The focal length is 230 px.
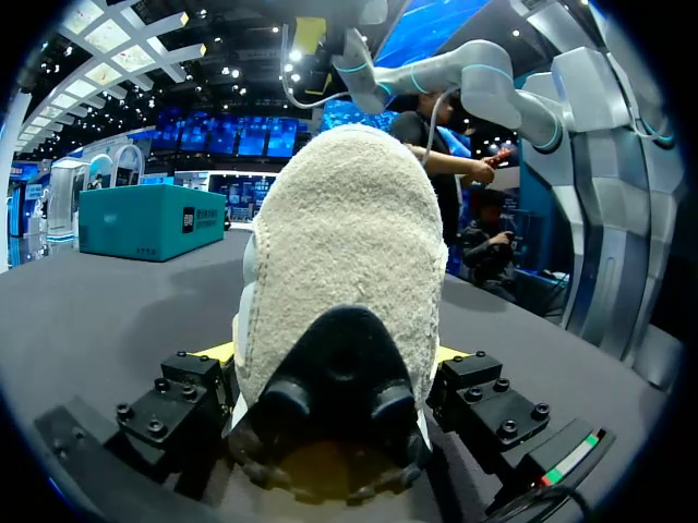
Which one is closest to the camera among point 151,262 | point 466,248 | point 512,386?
point 512,386

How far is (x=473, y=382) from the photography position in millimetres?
64

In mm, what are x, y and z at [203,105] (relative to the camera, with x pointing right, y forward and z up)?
(-3670, 4227, 4132)

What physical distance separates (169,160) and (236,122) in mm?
2059

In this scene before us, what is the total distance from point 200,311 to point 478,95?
56.7cm

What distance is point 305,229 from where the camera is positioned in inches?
2.73

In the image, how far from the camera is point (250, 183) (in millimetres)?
5074

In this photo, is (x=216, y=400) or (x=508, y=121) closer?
(x=216, y=400)

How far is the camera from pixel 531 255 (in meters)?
1.577

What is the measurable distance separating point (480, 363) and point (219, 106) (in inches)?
265.38

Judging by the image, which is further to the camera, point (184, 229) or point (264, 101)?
point (264, 101)

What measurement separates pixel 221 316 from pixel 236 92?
6510 mm

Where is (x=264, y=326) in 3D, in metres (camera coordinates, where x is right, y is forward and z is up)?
(-0.024, 0.066, -0.020)

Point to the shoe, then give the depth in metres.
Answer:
[349, 271], 0.066 metres

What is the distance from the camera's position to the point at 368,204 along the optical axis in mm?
70

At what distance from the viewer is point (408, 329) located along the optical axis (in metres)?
0.066

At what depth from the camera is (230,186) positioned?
16.281 feet

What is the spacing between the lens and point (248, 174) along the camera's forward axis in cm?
499.6
